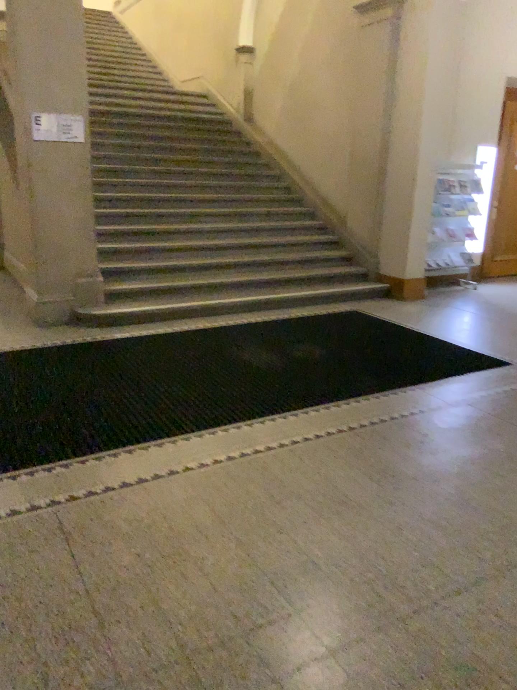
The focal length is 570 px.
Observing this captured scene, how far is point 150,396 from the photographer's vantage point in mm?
3668

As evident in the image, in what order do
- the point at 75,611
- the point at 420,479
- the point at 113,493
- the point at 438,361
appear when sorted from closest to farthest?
the point at 75,611
the point at 113,493
the point at 420,479
the point at 438,361

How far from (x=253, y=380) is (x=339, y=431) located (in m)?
0.92

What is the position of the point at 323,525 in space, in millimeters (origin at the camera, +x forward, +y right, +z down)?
(2398, 276, 790)

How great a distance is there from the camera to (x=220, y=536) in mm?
2311

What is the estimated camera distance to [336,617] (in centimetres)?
190

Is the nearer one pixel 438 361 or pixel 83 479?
pixel 83 479

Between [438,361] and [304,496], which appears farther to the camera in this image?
[438,361]

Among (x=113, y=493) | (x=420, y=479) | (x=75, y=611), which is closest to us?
(x=75, y=611)

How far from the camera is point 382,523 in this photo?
243 cm

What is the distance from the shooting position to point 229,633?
1.83m

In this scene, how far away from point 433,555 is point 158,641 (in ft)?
3.60

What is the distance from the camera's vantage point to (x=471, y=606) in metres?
1.98

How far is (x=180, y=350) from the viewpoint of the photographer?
4.60 m

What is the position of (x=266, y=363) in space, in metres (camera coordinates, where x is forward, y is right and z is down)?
(4.34, 0.07, 0.20)

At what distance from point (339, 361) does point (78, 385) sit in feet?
6.34

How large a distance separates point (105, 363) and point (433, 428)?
2.35 meters

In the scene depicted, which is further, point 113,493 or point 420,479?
point 420,479

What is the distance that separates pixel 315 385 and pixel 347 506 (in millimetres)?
1456

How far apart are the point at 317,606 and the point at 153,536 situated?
723mm

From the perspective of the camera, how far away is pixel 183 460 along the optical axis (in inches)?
114

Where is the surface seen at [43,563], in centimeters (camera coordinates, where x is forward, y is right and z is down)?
(212, -80, 84)

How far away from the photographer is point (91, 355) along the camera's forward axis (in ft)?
14.3
